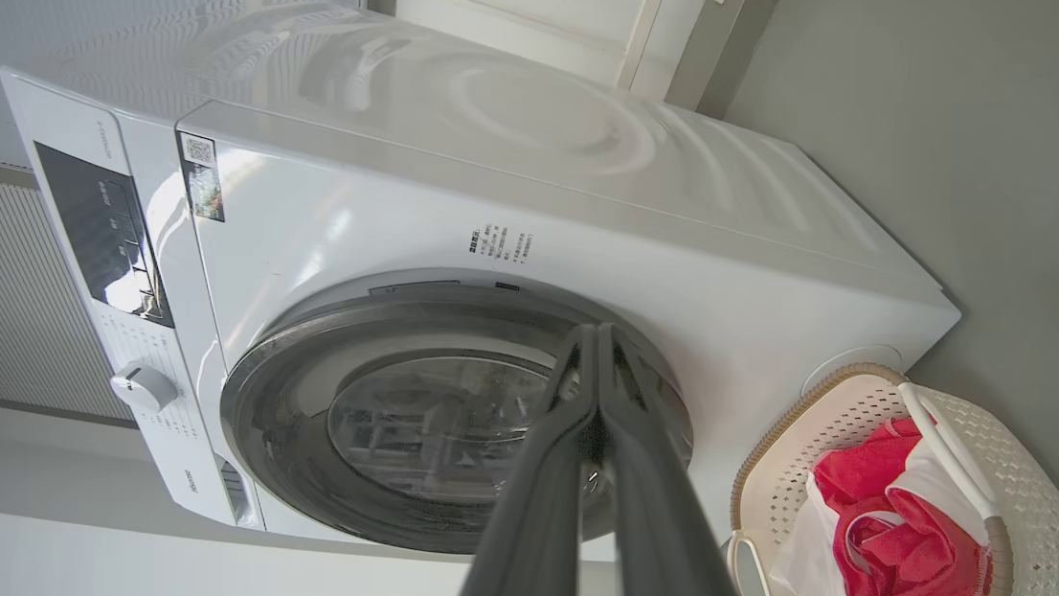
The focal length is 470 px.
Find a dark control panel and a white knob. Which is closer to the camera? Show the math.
Dark control panel: at (100, 230), depth ≈ 39.5 cm
White knob: at (144, 388), depth ≈ 48.2 cm
Depths: 39.5 < 48.2
Closer to the camera: dark control panel
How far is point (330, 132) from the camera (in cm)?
38.7
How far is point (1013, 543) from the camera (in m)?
0.295
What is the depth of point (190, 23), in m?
0.486
